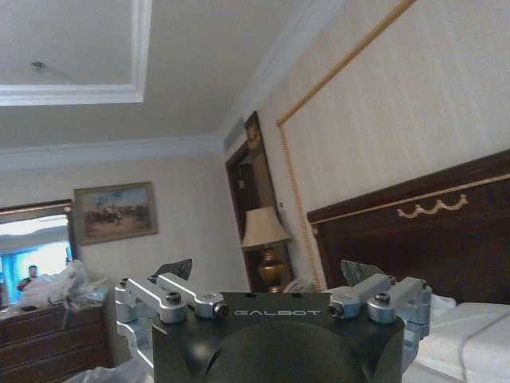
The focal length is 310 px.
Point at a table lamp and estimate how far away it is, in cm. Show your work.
Position in the image: (264, 240)
Edge pixels: (248, 211), (284, 273)
Size in the image = √((284 − 248)² + (273 − 211)²) = 72 px
Actual size ≈ 59.7 cm
Distance = focal length × actual size ÷ size in the image = 310 × 59.7 ÷ 72 = 257.0 cm
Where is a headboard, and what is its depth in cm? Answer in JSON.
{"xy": [414, 240], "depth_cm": 149.9}
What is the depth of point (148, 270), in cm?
344.6
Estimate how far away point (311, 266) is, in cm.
244.8
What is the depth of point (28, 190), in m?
3.219
